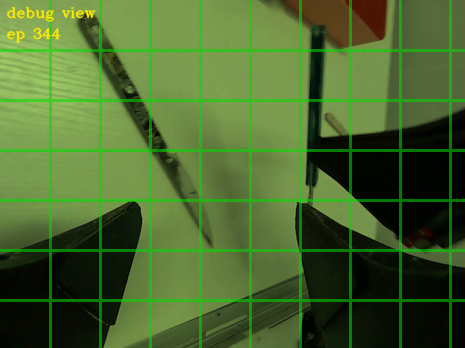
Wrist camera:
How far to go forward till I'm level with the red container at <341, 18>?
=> Measured along the approach axis, the fingertips are short of the red container at <341, 18> by 0.340 m.
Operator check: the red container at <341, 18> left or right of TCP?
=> Aligning the TCP with the red container at <341, 18> requires a shift to the right.
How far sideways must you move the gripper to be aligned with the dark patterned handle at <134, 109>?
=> Measured sideways from the fingers, the position of the dark patterned handle at <134, 109> is 0.070 m to the left.
